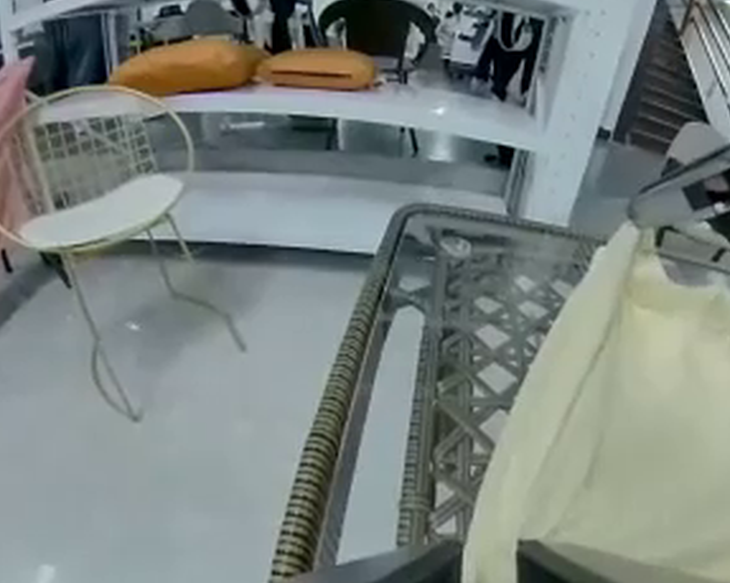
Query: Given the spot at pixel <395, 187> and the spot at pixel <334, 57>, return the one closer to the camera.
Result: spot at pixel <334, 57>
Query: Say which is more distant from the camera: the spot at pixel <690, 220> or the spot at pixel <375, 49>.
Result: spot at pixel <375, 49>
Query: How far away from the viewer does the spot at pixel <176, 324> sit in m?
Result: 1.28
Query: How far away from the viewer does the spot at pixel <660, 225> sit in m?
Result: 0.24
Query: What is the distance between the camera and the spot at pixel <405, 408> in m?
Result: 0.23
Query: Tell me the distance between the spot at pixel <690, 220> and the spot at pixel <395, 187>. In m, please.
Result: 1.63
